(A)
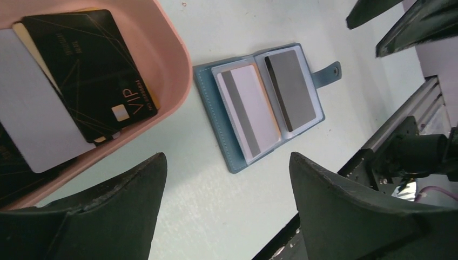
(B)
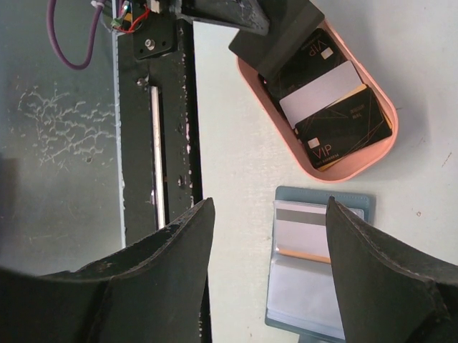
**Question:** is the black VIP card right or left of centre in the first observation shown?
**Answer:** left

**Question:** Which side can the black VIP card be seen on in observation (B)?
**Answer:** right

